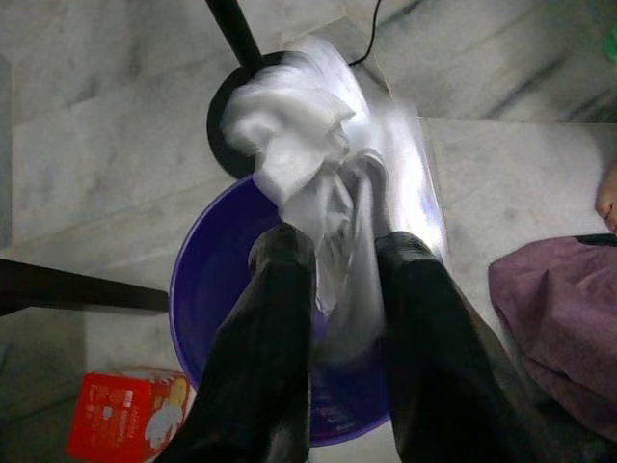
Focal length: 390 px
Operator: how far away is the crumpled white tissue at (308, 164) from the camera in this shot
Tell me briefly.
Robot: Estimated at 4.2 in.
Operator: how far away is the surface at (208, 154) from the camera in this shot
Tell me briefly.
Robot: Estimated at 30.8 in.
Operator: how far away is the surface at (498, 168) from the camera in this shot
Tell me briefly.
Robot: Estimated at 26.1 in.
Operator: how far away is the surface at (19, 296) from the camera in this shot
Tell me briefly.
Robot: Estimated at 16.8 in.
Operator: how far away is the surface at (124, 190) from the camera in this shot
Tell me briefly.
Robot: Estimated at 31.4 in.
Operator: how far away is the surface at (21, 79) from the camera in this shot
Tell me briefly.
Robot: Estimated at 36.0 in.
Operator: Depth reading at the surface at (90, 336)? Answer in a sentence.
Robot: The surface at (90, 336) sits about 29.1 in away.
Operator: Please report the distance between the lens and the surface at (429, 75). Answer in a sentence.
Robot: It's about 28.6 in away.
